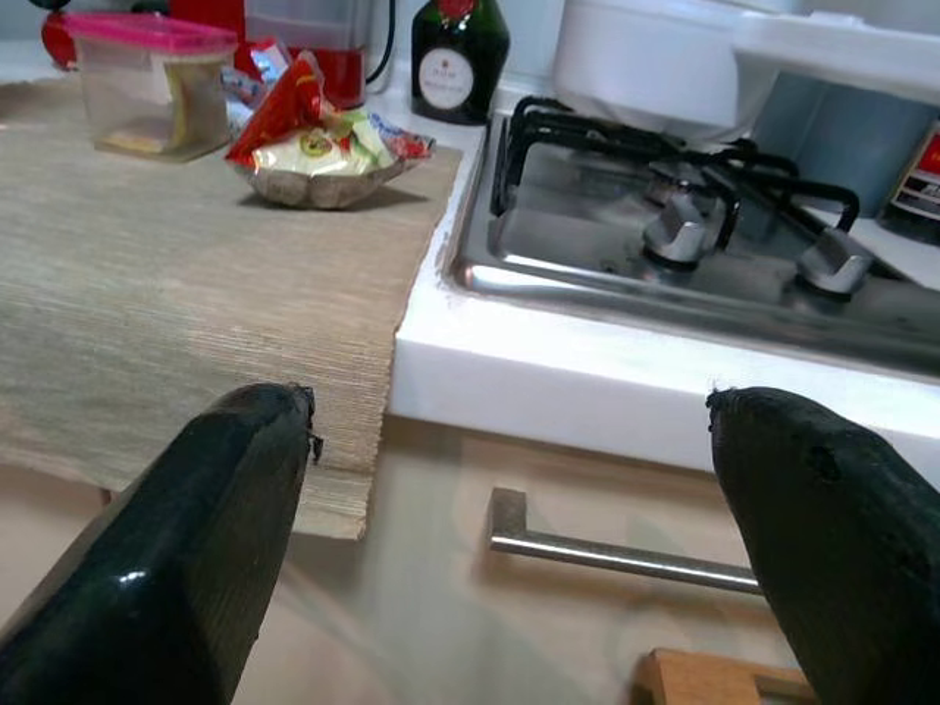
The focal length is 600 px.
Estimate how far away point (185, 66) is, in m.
0.315
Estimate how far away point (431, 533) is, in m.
0.270
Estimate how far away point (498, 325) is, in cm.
22.8
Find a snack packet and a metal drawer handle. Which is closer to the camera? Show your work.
Snack packet: at (304, 153), depth ~ 28.3 cm
Metal drawer handle: at (510, 536), depth ~ 25.1 cm
Comparison: 25.1 < 28.3
Closer: metal drawer handle
